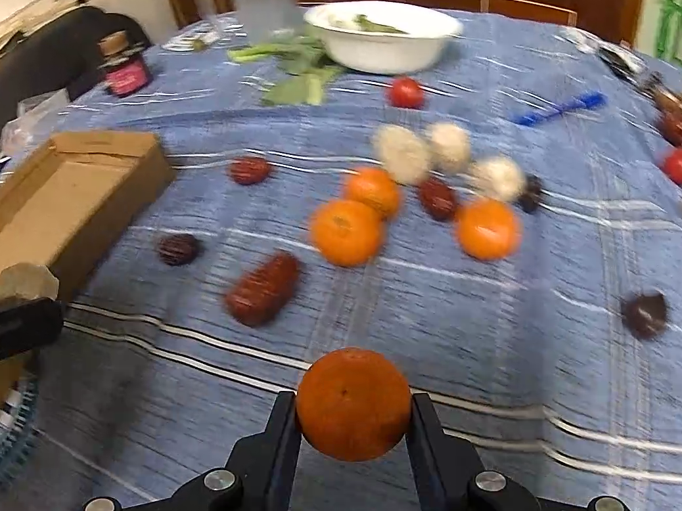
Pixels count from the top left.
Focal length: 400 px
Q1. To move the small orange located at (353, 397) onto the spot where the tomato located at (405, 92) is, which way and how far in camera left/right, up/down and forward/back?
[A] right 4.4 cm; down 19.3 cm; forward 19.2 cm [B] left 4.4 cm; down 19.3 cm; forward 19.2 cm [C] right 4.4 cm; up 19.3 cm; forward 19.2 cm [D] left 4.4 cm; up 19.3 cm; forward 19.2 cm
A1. C

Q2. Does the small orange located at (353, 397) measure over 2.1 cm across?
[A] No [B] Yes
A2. B

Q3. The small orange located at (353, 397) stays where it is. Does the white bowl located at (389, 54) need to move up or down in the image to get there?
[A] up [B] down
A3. B

